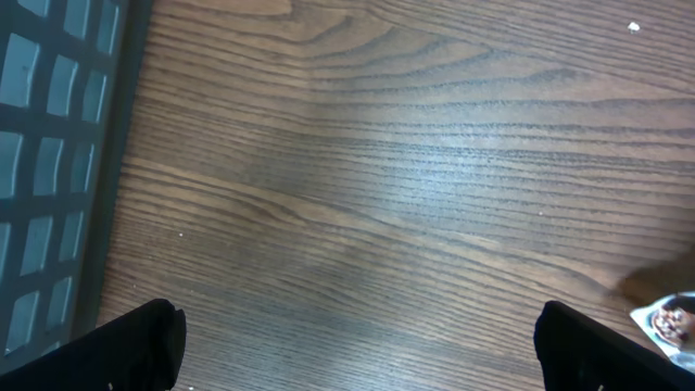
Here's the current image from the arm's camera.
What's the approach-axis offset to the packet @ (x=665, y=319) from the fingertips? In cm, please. 9.3 centimeters along the approach axis.
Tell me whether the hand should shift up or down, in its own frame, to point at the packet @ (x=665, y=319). The gripper should go down.
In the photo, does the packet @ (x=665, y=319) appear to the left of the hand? No
